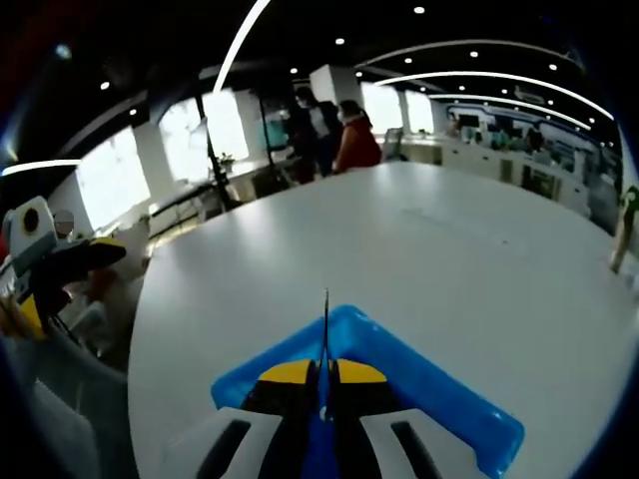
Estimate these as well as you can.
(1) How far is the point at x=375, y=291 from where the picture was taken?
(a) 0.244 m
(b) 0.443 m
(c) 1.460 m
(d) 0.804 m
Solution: a
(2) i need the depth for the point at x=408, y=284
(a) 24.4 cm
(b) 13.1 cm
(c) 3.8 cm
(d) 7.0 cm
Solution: a
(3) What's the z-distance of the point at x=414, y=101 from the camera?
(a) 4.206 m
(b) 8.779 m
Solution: a
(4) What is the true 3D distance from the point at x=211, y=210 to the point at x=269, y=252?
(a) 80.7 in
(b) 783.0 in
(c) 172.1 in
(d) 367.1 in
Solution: a
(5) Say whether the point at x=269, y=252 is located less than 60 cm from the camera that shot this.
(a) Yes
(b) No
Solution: a
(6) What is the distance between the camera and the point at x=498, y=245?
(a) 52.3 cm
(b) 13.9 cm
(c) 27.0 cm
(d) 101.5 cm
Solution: c
